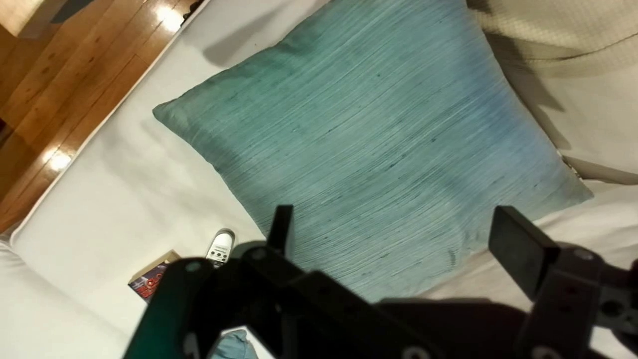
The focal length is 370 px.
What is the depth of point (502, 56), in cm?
59.0
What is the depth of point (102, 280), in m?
0.75
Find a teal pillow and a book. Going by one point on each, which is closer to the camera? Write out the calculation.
Teal pillow: at (366, 125), depth ≈ 35.6 cm
Book: at (145, 280), depth ≈ 72.0 cm
Depths: 35.6 < 72.0
Closer to the camera: teal pillow
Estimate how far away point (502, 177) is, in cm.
36.9
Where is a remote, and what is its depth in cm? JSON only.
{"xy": [222, 238], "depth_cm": 70.6}
